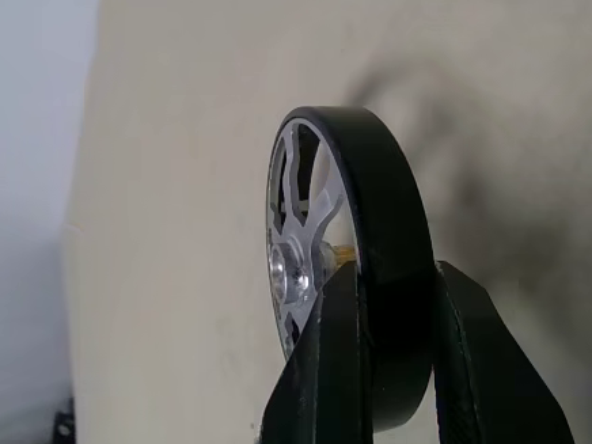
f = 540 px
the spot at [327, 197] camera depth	0.119 meters.
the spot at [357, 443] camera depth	0.063 meters.
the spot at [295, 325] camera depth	0.149 meters.
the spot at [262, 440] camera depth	0.067 meters.
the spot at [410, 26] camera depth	0.156 meters.
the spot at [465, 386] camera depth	0.070 meters.
